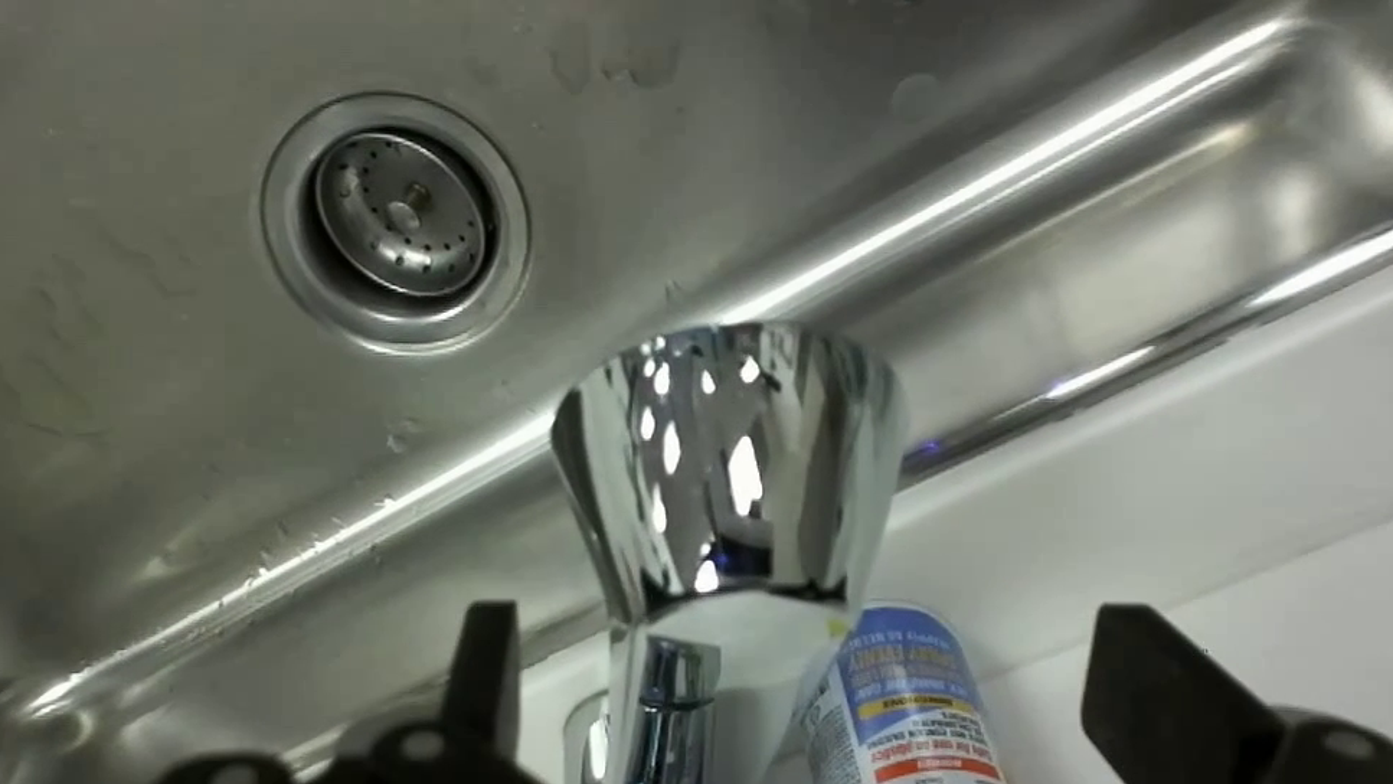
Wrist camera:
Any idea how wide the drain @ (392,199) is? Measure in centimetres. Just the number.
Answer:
11.3
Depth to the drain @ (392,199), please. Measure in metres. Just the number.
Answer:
0.452
